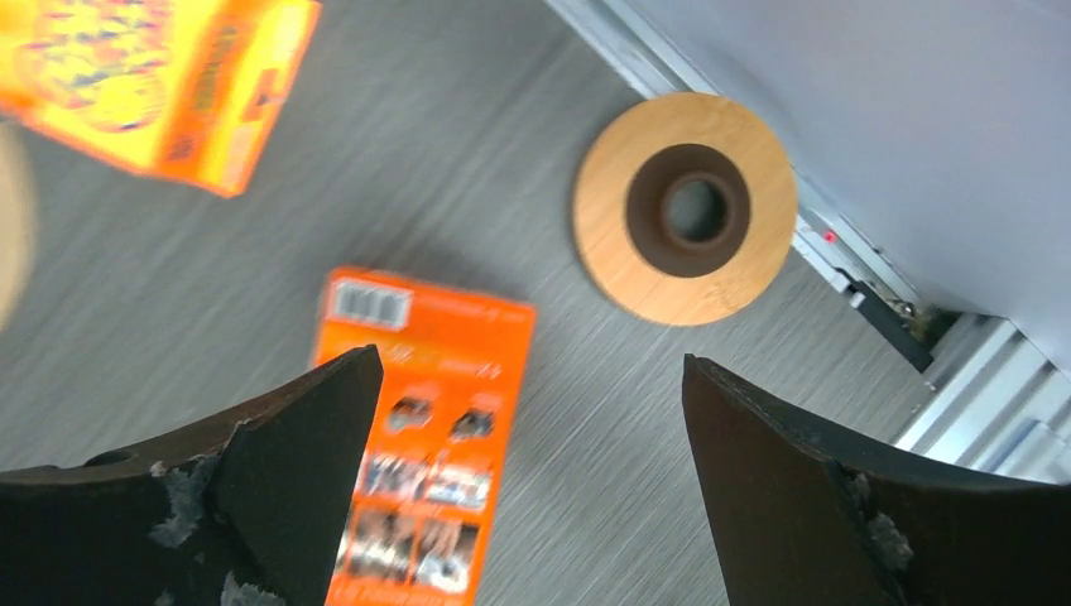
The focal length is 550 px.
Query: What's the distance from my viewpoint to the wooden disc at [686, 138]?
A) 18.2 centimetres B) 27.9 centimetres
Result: B
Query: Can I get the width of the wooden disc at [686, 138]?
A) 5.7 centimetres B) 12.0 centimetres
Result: B
